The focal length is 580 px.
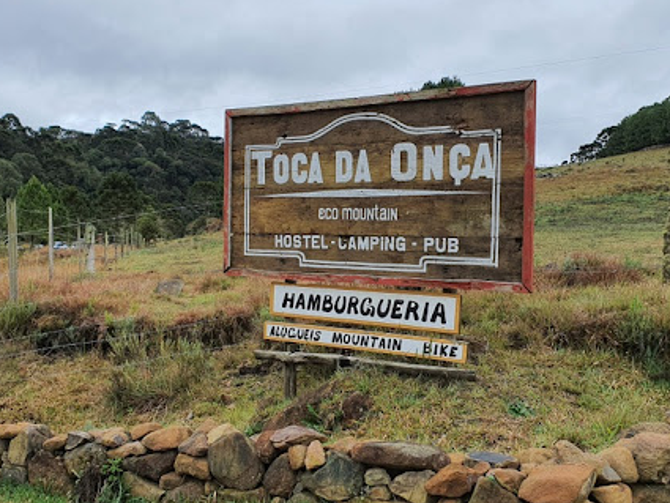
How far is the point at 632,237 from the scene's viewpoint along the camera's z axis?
1809 cm

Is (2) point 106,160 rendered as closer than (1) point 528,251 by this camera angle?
No

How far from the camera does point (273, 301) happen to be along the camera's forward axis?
5.27m

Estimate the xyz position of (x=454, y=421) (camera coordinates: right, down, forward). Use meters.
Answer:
(0.85, 1.21, 4.09)

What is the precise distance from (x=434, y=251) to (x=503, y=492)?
2.09m

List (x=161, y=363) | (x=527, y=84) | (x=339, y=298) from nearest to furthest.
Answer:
(x=527, y=84) < (x=339, y=298) < (x=161, y=363)

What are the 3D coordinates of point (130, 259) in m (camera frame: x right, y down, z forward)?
(-7.59, 0.30, 21.27)

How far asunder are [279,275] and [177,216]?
48.0 m

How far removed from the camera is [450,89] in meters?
4.50

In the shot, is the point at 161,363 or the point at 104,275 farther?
the point at 104,275

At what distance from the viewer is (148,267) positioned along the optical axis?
54.2 feet

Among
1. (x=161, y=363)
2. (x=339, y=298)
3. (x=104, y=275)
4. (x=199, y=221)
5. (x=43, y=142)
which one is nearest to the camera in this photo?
(x=339, y=298)

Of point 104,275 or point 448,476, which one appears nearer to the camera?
point 448,476

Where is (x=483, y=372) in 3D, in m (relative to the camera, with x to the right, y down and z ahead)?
(1.25, 1.03, 4.86)

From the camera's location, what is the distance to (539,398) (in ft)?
14.5

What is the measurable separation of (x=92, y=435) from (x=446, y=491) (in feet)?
8.34

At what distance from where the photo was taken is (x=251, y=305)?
7841 mm

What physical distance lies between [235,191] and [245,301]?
2.97 m

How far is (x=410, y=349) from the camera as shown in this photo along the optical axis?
4.66 meters

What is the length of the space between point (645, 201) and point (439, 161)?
100 ft

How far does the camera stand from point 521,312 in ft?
19.5

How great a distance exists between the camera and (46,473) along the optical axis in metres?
4.04

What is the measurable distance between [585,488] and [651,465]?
0.52 m
